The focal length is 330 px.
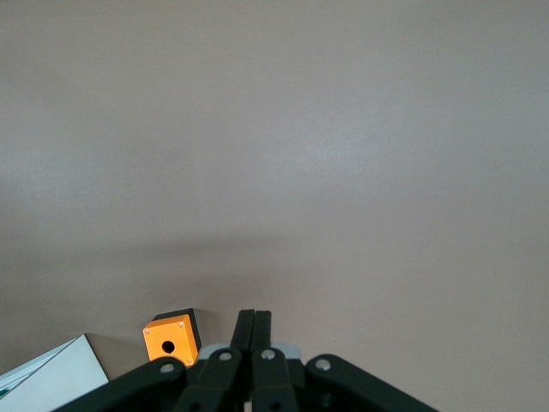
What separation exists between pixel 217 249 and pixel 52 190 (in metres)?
0.320

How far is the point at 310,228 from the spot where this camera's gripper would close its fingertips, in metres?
0.447

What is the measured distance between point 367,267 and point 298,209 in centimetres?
16.7

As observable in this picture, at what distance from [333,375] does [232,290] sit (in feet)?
1.737

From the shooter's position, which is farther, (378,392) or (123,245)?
(123,245)

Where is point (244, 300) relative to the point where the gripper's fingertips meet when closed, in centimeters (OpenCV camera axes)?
(-4.9, 11.3, 45.1)

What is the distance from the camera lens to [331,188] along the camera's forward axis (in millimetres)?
599

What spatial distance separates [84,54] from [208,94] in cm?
23.1

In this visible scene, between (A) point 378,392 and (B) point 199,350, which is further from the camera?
(B) point 199,350

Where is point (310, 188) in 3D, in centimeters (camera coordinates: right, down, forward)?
(6.0, -3.4, 59.9)

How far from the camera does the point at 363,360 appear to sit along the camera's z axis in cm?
62.1

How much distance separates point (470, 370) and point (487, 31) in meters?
0.618

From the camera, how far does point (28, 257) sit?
611 millimetres

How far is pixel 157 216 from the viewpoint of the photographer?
60.5 centimetres

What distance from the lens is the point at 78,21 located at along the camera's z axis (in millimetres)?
581

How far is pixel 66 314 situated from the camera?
2.028 feet

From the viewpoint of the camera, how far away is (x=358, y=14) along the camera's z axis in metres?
0.575

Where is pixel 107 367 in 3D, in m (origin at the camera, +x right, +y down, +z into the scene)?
(-0.320, 0.304, 0.624)

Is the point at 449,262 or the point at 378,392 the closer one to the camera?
the point at 378,392

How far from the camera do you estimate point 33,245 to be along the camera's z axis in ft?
1.998

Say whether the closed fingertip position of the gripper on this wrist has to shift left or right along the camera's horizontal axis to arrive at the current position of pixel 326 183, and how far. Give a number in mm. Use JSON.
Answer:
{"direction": "right", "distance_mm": 100}

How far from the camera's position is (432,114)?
0.587m

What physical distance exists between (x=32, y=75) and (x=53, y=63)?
4.5cm

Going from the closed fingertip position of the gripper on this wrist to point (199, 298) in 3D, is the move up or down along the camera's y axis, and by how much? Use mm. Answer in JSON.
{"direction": "down", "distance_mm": 109}

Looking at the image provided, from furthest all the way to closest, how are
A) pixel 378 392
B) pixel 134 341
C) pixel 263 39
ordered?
1. pixel 134 341
2. pixel 263 39
3. pixel 378 392

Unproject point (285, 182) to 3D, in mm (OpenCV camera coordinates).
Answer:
(16, -45, 598)

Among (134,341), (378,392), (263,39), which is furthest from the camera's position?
(134,341)
